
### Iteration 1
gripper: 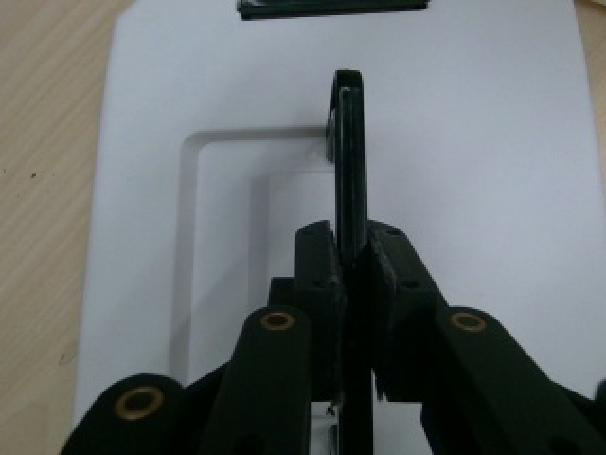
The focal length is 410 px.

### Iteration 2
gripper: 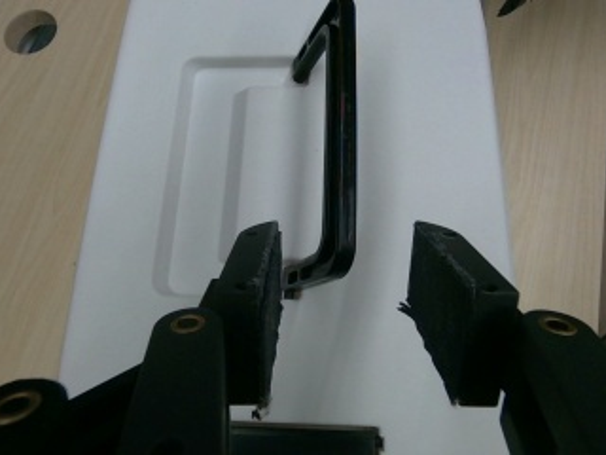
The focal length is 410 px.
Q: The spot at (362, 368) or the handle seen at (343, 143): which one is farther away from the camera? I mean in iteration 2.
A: the spot at (362, 368)
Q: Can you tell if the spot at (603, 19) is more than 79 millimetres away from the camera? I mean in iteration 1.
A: yes
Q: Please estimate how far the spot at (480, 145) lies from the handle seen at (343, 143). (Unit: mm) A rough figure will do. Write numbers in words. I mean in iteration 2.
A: eighty millimetres
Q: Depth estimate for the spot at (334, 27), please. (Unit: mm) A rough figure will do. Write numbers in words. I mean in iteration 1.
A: one hundred fifty millimetres
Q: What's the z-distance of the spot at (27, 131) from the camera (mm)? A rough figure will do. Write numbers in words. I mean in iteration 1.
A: one hundred eighty-eight millimetres
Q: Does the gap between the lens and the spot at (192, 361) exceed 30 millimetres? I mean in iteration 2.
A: yes
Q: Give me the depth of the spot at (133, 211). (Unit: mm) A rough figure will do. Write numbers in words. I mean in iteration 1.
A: one hundred forty-eight millimetres
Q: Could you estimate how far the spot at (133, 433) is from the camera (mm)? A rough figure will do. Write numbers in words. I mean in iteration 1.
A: fifty-two millimetres
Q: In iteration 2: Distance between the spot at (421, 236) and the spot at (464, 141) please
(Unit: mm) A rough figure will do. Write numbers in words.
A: ninety-four millimetres
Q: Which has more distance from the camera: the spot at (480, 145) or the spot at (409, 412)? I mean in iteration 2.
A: the spot at (480, 145)
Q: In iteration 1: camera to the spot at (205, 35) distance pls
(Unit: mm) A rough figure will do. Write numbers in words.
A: one hundred fifty-five millimetres
